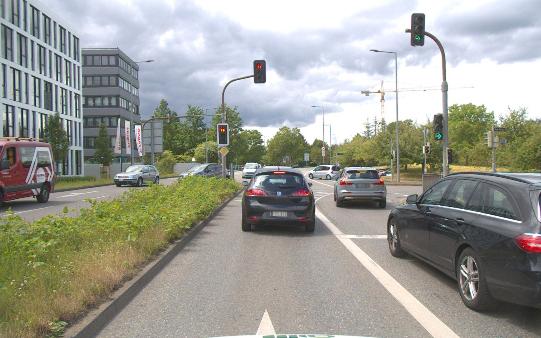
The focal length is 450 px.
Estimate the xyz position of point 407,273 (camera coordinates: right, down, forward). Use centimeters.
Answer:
(193, 149, 661)

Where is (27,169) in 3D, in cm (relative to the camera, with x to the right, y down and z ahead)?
(-911, 13, 1673)

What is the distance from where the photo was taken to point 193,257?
297 inches

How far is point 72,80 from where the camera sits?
57.4 m

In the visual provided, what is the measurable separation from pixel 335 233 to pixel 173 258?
440 centimetres

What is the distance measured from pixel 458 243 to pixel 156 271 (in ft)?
12.9

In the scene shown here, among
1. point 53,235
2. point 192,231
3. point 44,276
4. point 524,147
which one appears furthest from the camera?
point 524,147

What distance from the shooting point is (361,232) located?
1053cm

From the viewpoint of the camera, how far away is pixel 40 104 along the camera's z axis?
49.1m

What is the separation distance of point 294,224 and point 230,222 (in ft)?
9.35

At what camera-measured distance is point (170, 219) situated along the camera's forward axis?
8.94m

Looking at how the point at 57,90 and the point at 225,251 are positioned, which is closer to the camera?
the point at 225,251

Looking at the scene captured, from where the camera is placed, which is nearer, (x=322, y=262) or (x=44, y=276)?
(x=44, y=276)

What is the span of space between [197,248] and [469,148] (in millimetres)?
66485

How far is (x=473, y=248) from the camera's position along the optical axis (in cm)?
515

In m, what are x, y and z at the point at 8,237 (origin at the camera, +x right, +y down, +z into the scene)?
(-3.72, 0.94, 6.34)

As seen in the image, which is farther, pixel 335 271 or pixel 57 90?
pixel 57 90

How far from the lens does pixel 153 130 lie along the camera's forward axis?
48.2 m

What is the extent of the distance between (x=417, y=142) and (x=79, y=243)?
5064cm

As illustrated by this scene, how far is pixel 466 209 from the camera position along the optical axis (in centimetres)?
563

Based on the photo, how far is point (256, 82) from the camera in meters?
23.8

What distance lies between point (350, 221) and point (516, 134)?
49.0 metres

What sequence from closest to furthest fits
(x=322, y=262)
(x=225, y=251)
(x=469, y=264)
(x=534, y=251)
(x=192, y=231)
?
(x=534, y=251), (x=469, y=264), (x=322, y=262), (x=225, y=251), (x=192, y=231)
